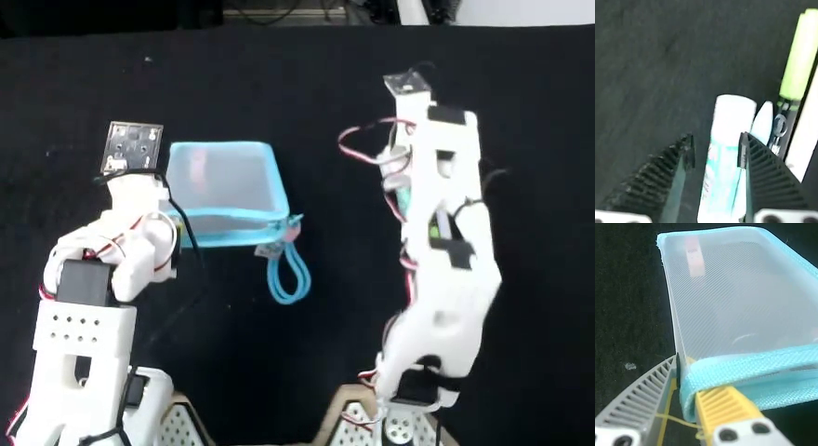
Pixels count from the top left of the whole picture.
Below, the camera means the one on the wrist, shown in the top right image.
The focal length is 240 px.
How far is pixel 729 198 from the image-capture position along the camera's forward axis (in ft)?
0.441

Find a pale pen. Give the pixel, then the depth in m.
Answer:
[763, 119], 0.123 m

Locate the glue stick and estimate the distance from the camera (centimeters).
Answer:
(720,170), 12.7 centimeters

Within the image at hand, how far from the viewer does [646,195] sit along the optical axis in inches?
3.58

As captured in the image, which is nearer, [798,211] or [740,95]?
[798,211]

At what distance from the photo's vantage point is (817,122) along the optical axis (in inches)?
4.69

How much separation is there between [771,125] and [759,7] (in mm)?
59

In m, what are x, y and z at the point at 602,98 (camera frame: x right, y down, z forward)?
(-0.055, -0.007, 0.132)

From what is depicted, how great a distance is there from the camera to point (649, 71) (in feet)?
0.411

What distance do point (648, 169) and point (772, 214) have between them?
0.054m

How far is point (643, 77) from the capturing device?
126 millimetres

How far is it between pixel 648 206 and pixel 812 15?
104mm

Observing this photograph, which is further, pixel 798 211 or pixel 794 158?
pixel 794 158

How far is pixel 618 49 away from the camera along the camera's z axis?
122mm

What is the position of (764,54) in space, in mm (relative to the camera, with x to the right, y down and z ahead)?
(29, -28, 118)

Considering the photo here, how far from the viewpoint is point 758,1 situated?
110 millimetres

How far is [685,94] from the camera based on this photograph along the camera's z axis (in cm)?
12.8

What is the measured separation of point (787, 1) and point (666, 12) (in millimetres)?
56

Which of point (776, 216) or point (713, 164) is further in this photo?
point (713, 164)

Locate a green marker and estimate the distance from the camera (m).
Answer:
[802,53], 0.112 m
